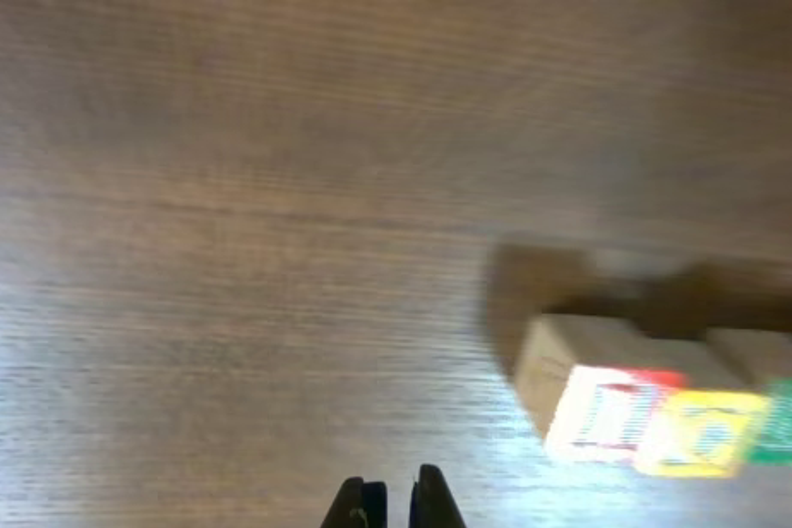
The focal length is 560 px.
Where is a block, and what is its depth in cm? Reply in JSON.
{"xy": [592, 379], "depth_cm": 14.5}
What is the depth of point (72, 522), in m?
0.182
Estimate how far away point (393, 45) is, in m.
0.129
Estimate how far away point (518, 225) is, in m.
0.153
